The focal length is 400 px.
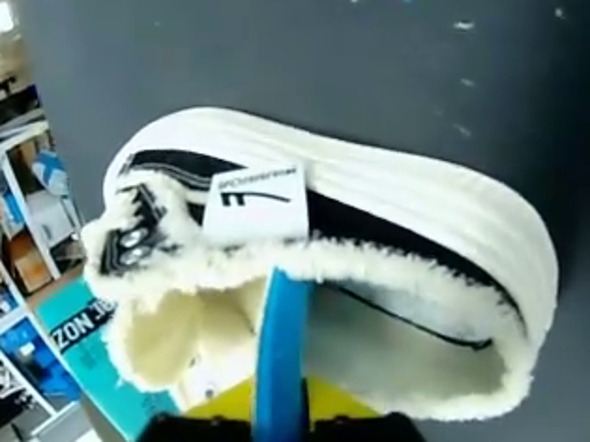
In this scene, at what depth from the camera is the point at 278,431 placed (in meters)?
0.077

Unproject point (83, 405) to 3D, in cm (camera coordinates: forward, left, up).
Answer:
(186.1, 121.5, -107.2)

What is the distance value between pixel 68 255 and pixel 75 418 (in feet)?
6.621

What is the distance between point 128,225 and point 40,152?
8.585ft

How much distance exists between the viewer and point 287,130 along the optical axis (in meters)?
0.168

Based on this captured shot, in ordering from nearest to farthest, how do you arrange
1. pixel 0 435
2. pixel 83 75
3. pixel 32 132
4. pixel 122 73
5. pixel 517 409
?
pixel 517 409 < pixel 122 73 < pixel 83 75 < pixel 32 132 < pixel 0 435

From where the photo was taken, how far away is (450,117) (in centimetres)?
12.3

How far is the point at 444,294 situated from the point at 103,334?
1.627 ft

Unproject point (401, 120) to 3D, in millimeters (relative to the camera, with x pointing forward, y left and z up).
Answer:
(137, -39, 36)

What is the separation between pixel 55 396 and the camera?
3168mm

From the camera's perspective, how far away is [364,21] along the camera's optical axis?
0.125 meters

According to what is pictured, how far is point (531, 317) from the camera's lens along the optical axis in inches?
3.80

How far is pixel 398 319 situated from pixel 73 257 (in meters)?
3.059

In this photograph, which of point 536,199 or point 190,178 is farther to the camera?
point 190,178

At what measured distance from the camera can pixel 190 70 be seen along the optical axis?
0.203 meters

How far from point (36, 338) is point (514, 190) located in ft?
11.526

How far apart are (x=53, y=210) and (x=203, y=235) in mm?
2573

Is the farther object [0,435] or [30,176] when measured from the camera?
[0,435]

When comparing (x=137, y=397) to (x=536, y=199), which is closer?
(x=536, y=199)

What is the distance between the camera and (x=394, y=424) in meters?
0.072

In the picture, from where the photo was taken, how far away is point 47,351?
2782 mm

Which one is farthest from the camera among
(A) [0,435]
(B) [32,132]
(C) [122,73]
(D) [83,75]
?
(A) [0,435]

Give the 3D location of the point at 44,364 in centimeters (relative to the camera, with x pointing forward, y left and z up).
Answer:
(280.1, 220.7, -127.1)
